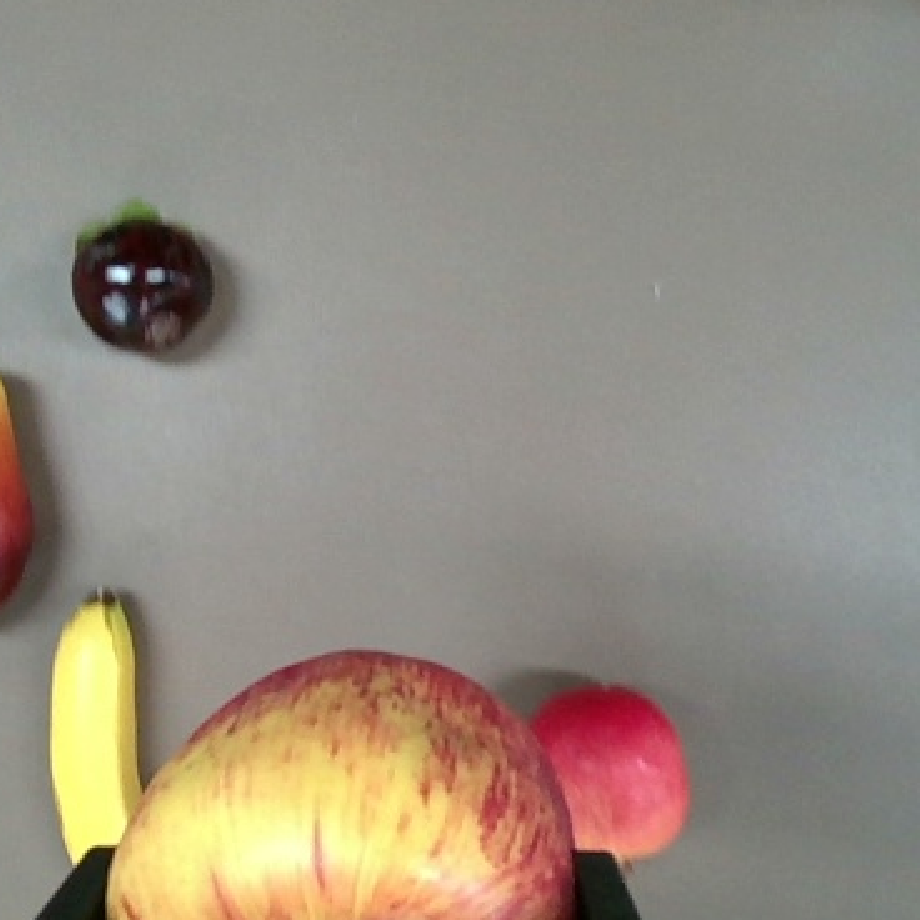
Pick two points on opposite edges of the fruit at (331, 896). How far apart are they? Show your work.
True size ≈ 6.3 cm
Edges: (108, 896), (573, 896)
Apparent size = 573 − 108 = 465 px
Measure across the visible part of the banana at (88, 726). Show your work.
True size ≈ 3.8 cm
Edges: (50, 727), (135, 725)
Apparent size = √((135 − 50)² + (727 − 725)²) = 85 px
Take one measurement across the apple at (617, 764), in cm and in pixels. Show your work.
True size ≈ 7.5 cm
Edges: (589, 687), (650, 854)
Apparent size = √((650 − 589)² + (854 − 687)²) = 178 px
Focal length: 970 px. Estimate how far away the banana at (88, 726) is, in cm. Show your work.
Depth = focal length × true size / apparent size = 970 × 3.8 / 85 = 43.4 cm
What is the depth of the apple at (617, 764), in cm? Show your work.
Depth = focal length × true size / apparent size = 970 × 7.5 / 178 = 40.9 cm
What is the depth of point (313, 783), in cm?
12.4
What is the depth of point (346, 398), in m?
0.460
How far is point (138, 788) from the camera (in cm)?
46.7
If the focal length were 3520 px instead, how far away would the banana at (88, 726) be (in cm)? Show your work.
Depth = focal length × true size / apparent size = 3520 × 3.8 / 85 = 157.4 cm
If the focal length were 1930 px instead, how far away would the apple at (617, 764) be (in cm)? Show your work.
Depth = focal length × true size / apparent size = 1930 × 7.5 / 178 = 81.3 cm
